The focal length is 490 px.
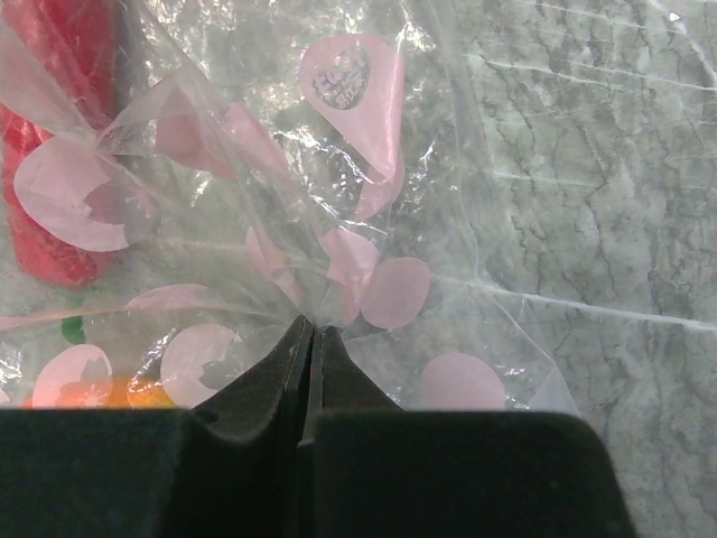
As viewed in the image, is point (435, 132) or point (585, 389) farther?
point (585, 389)

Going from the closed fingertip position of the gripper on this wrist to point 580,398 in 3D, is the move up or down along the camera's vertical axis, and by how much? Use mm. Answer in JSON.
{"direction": "down", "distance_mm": 32}

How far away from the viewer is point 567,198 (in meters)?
0.171

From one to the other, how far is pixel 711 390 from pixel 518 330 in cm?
8.2

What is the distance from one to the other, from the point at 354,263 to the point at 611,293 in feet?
0.310

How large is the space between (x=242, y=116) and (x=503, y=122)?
3.39 inches

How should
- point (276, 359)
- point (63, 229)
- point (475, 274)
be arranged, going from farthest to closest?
point (475, 274) > point (63, 229) > point (276, 359)

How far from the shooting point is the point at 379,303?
0.564ft

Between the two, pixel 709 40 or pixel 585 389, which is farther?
pixel 585 389

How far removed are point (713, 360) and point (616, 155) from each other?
0.089 meters

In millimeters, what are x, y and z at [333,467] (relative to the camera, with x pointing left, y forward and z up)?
(2, 31, -13)

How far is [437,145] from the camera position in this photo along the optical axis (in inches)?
6.44

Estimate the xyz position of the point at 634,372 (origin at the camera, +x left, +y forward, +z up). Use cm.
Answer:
(-10.5, 18.9, -3.9)

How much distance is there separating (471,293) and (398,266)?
29 millimetres

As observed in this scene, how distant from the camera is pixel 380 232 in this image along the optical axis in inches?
6.53

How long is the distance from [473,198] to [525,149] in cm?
2.4

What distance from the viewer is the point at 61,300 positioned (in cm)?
16.4

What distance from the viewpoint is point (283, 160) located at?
159 millimetres

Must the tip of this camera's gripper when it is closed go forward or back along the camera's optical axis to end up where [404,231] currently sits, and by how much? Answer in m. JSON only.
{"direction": "forward", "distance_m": 0.019}

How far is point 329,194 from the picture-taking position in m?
0.162

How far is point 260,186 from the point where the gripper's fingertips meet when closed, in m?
0.050

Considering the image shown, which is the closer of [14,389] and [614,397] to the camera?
[14,389]

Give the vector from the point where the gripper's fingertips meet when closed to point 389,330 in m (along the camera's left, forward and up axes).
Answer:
(-0.025, 0.026, -0.004)

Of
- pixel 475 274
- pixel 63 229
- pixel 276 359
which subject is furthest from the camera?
pixel 475 274

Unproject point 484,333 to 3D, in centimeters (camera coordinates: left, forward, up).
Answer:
(-4.6, 18.0, -2.3)

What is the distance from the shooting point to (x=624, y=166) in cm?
17.0

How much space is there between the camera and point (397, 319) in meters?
0.174
